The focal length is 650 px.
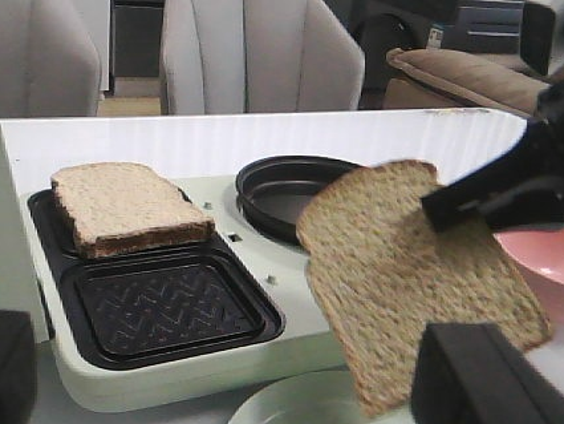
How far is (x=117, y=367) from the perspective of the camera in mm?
370

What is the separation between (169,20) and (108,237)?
0.94 m

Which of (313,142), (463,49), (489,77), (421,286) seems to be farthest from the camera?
(463,49)

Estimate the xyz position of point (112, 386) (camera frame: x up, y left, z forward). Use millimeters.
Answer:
(-99, 96, 365)

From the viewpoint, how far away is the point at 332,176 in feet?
2.17

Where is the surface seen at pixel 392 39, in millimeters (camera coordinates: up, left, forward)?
(604, -383, 2341)

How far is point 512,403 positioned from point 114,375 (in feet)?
1.00

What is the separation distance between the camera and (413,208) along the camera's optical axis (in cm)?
38.7

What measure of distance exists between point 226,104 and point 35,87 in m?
0.41

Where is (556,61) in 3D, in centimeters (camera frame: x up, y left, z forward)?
(9.0, -16.4, 41.1)

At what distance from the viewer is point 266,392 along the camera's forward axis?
1.374ft

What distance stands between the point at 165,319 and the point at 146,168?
0.657 feet

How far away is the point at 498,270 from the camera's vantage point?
1.194ft

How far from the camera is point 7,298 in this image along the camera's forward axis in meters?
0.31

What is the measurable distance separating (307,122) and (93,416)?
0.68 meters

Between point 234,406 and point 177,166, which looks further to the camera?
point 177,166

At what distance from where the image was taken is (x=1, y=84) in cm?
122.5

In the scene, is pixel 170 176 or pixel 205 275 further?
pixel 170 176

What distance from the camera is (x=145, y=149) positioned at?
0.83 m

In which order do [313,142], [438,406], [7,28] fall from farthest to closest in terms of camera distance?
[7,28] > [313,142] > [438,406]

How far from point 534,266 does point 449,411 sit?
0.57m

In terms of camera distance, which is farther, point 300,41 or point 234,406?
point 300,41

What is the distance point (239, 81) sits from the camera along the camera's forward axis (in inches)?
57.77
